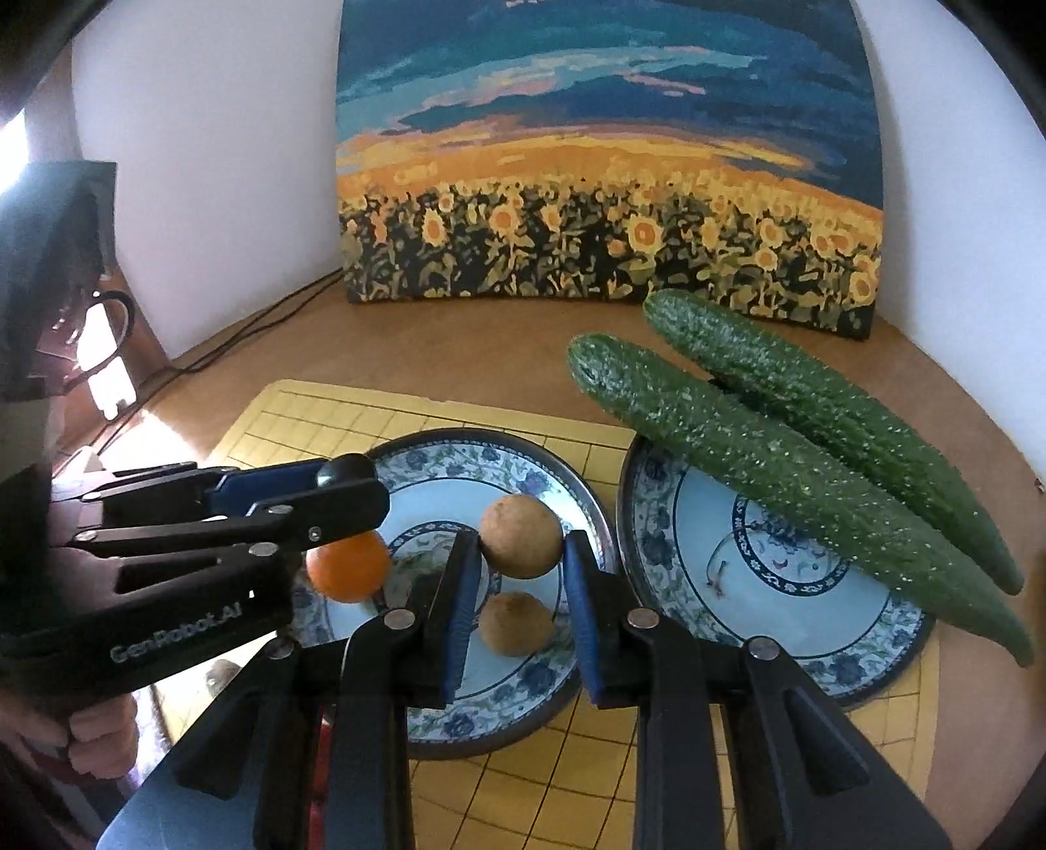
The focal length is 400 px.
What does the brown round fruit seen at <521, 535> measure across, in mm? Just the number.

24

The brown round fruit seen at <521, 535> to the painting seen at <561, 148>, how far, in mm? Just the number.

286

Which is at less depth: the painting seen at <561, 148> or the fruit plate seen at <441, 476>?

fruit plate

